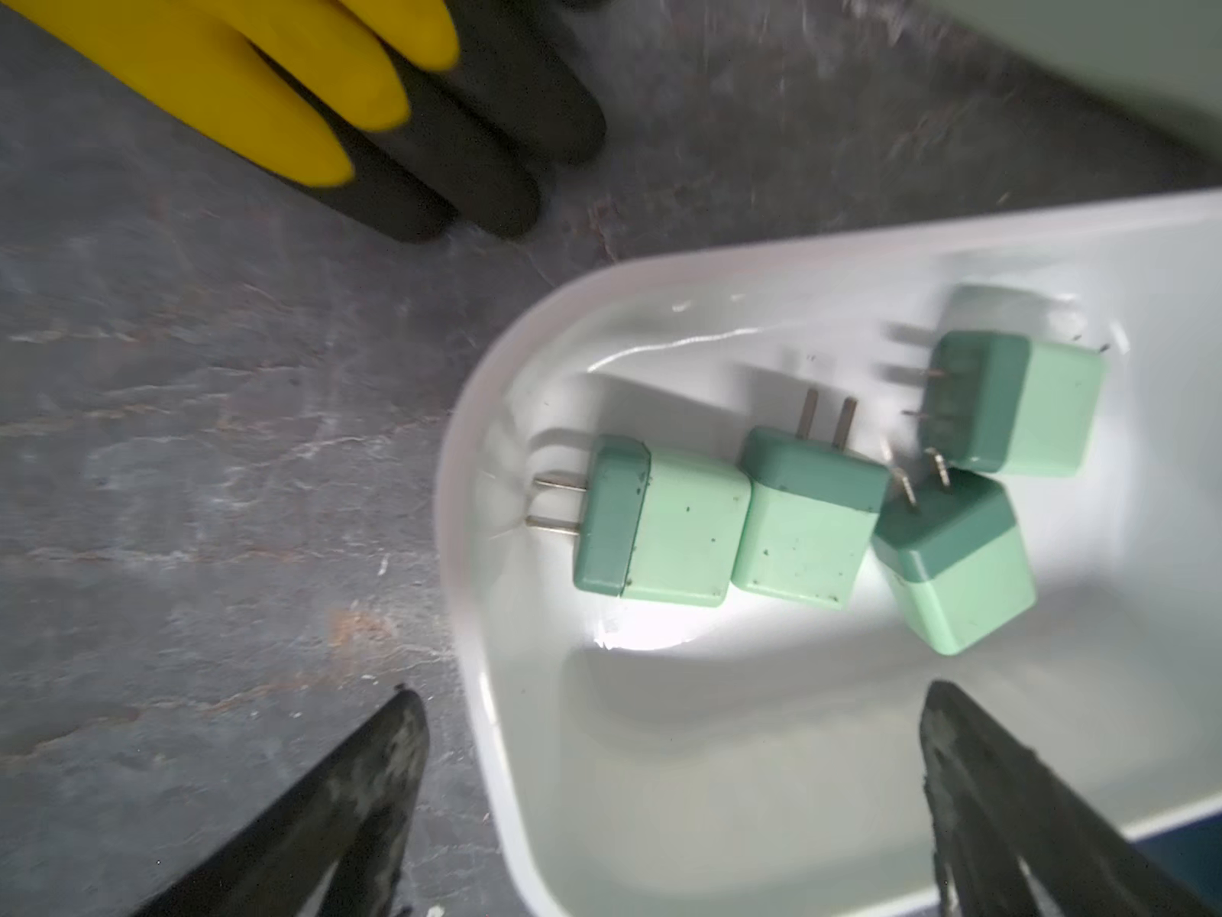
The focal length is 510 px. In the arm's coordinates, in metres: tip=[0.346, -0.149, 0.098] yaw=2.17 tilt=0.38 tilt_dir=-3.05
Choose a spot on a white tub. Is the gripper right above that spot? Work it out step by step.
White tub: at (697, 746)
Spot straight below the gripper: (628, 607)
Offset right in the picture ≈ 0.027 m
Offset up in the picture ≈ -0.063 m
Picture right, in the arm's axes = (cos(yaw), sin(yaw)) = (cos(2.17), sin(2.17)) = (-0.564, 0.826)
Picture up, in the arm's axes = (-sin(yaw), cos(yaw)) = (-0.826, -0.564)
Move = offset right · picture right + offset up · picture up = 0.027 · (-0.564, 0.826) + (-0.063) · (-0.826, -0.564) = (0.037, 0.058) m
Target = tip + move = (0.346, -0.149) + (0.037, 0.058) = (0.383, -0.091) m
Length of the move = √(0.037² + 0.058²) = 0.069 m
Lined up (within 0.02 m)? 0.069 ≥ 0.02, so no
